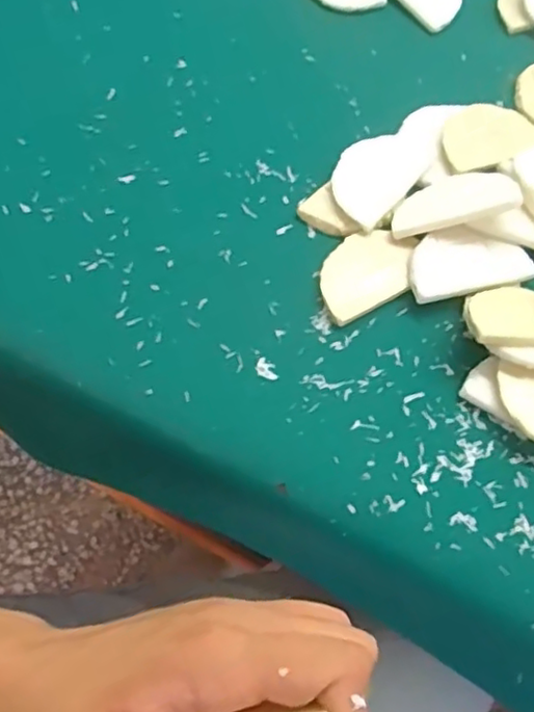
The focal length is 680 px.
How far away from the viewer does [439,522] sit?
0.312m

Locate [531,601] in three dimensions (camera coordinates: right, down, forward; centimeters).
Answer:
(12.0, 11.1, 29.7)

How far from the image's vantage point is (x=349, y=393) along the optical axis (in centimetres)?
34.5

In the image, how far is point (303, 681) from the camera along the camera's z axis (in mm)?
183

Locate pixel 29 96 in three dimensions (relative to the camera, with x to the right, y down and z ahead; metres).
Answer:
(-0.144, -0.159, 0.433)

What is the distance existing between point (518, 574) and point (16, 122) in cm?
37.6

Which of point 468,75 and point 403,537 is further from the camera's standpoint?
point 468,75

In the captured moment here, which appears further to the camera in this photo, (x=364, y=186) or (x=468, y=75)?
(x=468, y=75)

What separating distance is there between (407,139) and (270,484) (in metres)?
0.224

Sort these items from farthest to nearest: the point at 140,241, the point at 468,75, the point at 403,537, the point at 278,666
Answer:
the point at 468,75, the point at 140,241, the point at 403,537, the point at 278,666

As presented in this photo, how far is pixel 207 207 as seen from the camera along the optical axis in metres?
0.398

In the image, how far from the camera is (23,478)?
1092 mm

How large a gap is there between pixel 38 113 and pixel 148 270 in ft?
0.434

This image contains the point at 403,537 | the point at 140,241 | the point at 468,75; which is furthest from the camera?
the point at 468,75

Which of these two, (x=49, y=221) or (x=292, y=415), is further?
(x=49, y=221)

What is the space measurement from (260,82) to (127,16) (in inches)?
4.11

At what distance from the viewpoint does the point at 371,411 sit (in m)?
0.340

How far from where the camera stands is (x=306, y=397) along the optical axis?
0.343 meters

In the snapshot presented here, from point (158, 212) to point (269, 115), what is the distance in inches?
3.88

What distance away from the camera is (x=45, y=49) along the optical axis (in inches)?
17.92

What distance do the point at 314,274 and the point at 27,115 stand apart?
20.3cm

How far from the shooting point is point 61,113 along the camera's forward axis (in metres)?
0.427

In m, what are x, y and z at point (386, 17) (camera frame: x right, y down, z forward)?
(0.082, -0.229, 0.460)
